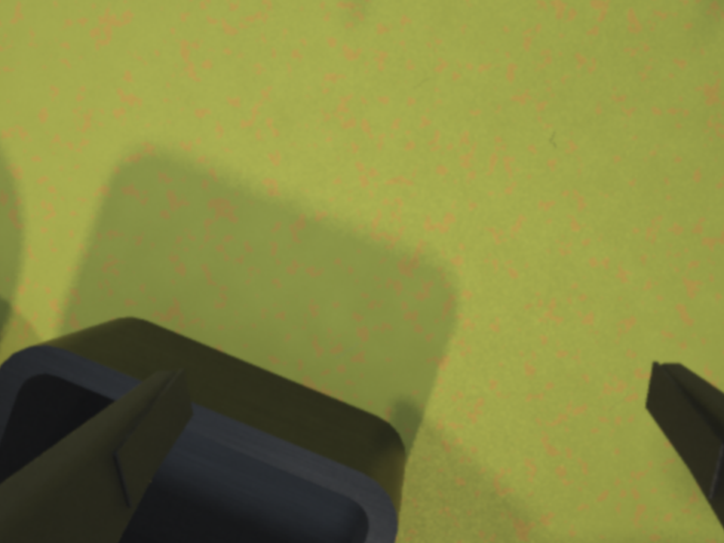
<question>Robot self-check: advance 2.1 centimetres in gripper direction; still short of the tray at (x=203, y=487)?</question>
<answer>Yes</answer>
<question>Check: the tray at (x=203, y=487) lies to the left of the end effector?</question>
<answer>Yes</answer>
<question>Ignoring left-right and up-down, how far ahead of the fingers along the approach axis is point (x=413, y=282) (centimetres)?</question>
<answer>7 centimetres forward.</answer>
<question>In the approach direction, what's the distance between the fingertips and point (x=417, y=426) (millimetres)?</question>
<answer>Approx. 53 millimetres.</answer>
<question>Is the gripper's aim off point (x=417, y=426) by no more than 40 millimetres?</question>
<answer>No</answer>
